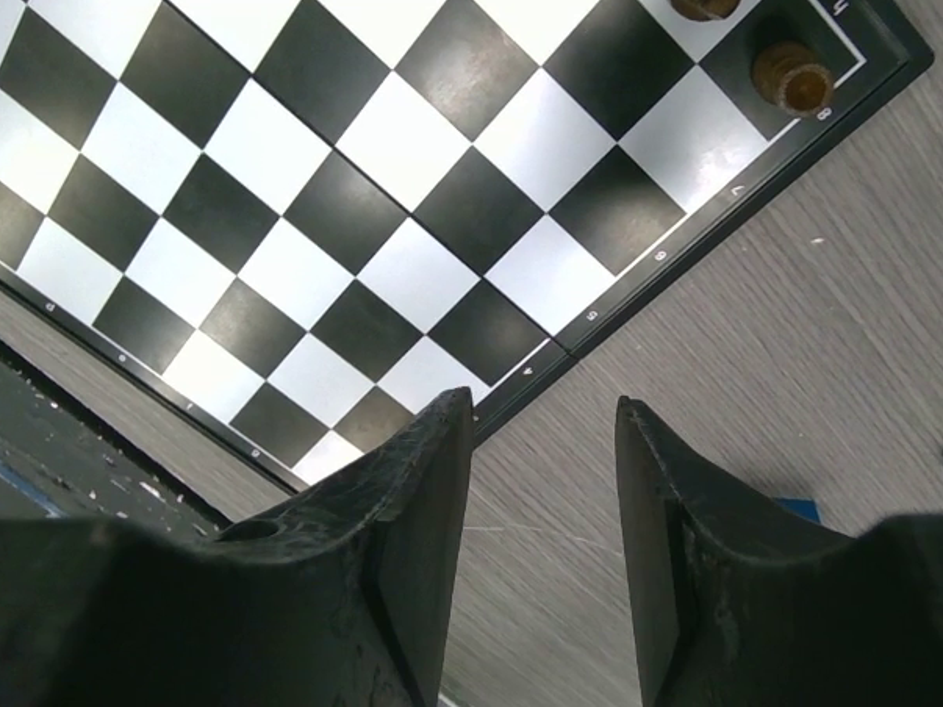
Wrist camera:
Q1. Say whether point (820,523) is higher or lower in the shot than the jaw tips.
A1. Lower

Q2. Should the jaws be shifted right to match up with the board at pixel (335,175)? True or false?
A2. False

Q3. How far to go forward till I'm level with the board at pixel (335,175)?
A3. Approximately 0.098m

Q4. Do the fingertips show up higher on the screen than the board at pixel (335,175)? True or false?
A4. False

